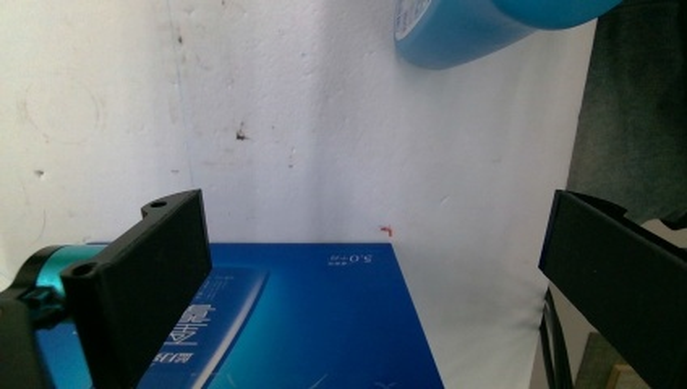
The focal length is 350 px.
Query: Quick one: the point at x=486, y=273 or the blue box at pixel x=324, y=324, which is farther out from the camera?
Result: point at x=486, y=273
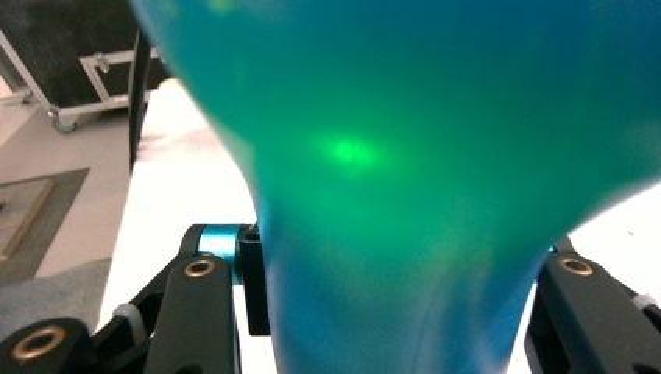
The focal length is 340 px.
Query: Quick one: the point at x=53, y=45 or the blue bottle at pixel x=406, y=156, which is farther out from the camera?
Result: point at x=53, y=45
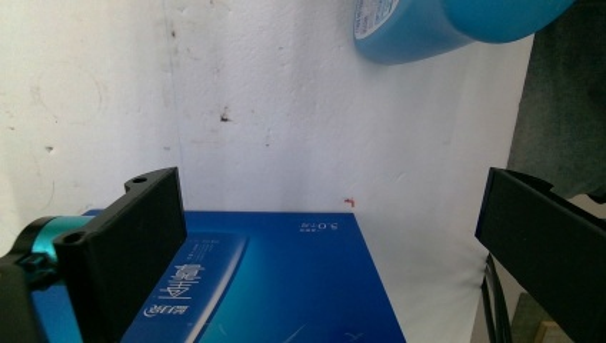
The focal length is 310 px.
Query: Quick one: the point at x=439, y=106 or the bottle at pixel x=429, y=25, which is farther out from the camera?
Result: point at x=439, y=106
